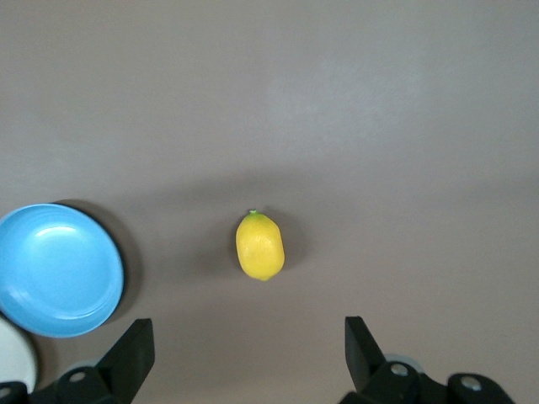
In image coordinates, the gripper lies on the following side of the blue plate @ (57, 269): right.
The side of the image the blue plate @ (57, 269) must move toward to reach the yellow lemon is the right.
